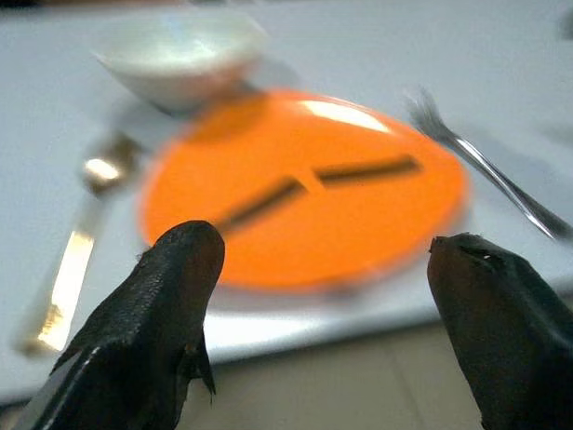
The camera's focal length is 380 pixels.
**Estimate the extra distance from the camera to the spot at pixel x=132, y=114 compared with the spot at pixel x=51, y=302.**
155 mm

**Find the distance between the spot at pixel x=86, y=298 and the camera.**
224 mm

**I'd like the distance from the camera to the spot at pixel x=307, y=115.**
354 mm

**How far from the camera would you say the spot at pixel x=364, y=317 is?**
208 mm

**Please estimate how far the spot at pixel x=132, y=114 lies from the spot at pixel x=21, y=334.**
234 mm

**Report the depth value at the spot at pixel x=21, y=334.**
210 mm

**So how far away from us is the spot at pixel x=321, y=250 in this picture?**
235 mm

